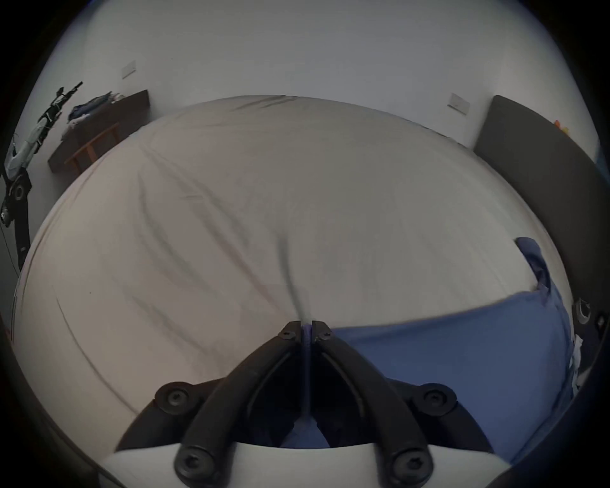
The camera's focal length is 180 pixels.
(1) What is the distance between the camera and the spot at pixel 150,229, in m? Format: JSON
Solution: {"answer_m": 0.137}
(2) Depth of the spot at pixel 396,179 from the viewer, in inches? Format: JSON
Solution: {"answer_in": 8.8}
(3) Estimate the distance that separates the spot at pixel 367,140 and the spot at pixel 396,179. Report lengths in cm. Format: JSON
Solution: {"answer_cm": 16.6}
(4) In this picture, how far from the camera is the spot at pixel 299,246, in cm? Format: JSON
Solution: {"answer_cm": 13.8}
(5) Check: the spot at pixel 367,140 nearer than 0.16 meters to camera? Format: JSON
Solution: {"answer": false}
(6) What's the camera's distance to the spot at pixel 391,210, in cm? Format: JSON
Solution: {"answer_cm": 17.8}
